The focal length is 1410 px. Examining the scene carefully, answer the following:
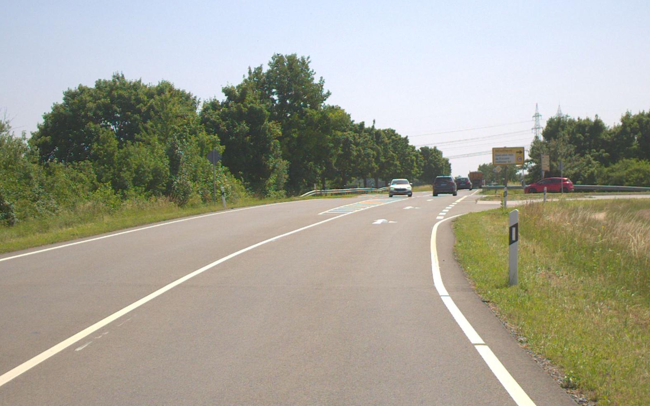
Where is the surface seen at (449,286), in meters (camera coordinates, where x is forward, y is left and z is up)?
(19.45, -1.72, -1.14)

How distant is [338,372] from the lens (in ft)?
36.0

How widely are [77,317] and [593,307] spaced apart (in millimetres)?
5897

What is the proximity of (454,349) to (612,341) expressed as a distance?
1703 millimetres

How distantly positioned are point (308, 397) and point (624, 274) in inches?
460

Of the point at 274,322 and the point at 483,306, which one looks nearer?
the point at 274,322

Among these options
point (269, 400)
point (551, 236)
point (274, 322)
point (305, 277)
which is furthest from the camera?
point (551, 236)

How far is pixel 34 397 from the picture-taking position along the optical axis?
9.74 m

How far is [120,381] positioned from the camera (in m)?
10.4

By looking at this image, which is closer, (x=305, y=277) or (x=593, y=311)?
(x=593, y=311)

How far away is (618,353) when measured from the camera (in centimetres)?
1237

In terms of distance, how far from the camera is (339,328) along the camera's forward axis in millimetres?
14192

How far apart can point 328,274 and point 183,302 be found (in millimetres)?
5289

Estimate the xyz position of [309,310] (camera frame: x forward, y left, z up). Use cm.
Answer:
(1599, 17, -121)

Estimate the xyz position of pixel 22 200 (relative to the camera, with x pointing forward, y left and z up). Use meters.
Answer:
(41.11, 8.80, 0.06)

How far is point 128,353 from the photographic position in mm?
11963

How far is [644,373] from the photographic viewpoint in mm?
11236

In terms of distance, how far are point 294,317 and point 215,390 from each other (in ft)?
16.3

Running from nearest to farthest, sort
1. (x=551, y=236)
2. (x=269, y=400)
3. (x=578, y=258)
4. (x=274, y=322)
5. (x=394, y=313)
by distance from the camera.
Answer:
(x=269, y=400), (x=274, y=322), (x=394, y=313), (x=578, y=258), (x=551, y=236)

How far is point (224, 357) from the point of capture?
1184 centimetres

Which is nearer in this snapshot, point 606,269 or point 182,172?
point 606,269

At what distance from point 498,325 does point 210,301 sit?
4.06 metres

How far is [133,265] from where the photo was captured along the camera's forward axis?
77.8ft
